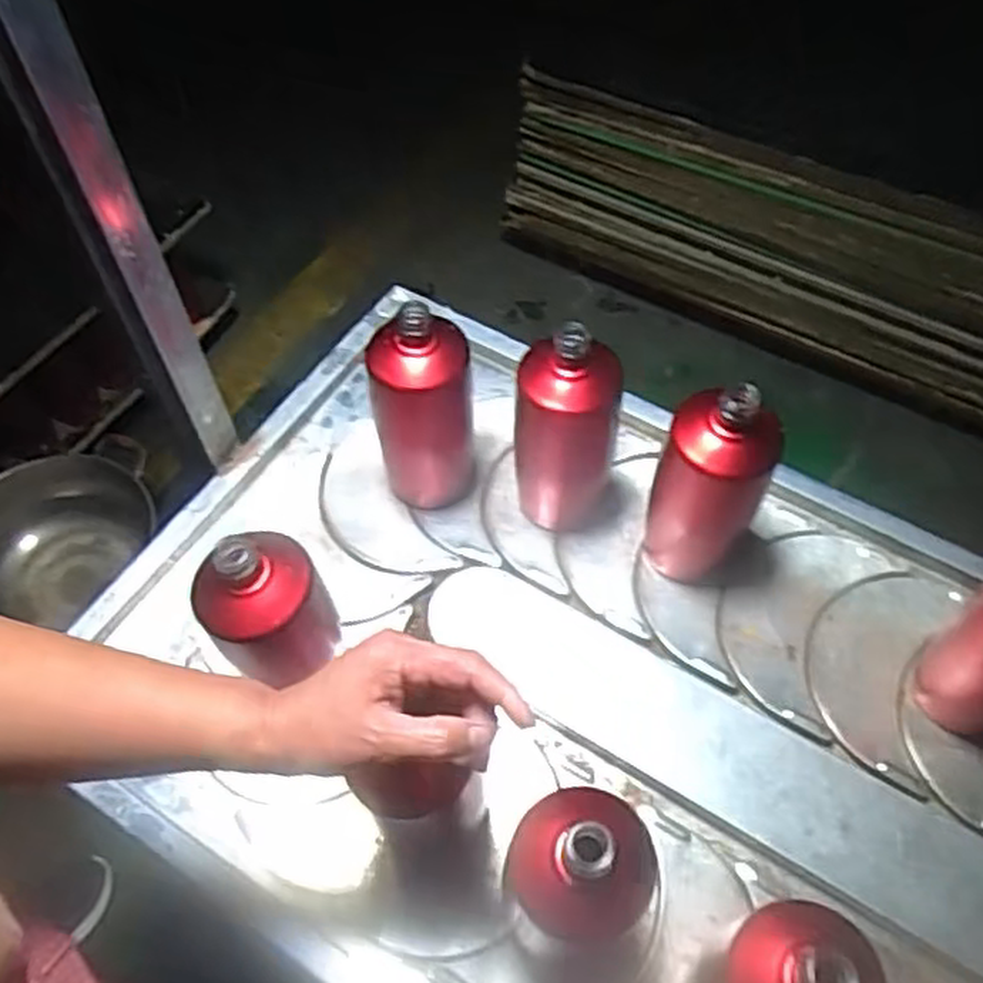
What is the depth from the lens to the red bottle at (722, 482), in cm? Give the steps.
Opposite edges: (744, 382), (680, 583)
Physical size parallel to the image plane ≈ 16.4 cm
Size in the image = sqrt((744 - 680)^2 + (583 - 382)^2) = 211 px
Focal length ≈ 900 px
Distance = focal length * physical size / size in the image = 900 * 16.4 / 211 = 70.0 cm
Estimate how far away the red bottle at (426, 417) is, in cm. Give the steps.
Opposite edges: (415, 300), (423, 509)
Physical size parallel to the image plane ≈ 17.1 cm
Size in the image = sqrt((423 - 415)^2 + (509 - 300)^2) = 209 px
Distance = focal length * physical size / size in the image = 900 * 17.1 / 209 = 73.6 cm
